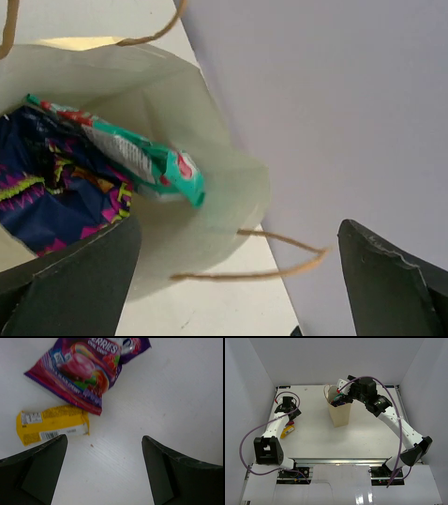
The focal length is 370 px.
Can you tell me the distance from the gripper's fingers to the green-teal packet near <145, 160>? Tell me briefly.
Roughly 188mm.
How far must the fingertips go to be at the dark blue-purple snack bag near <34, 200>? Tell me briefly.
It's 172mm.
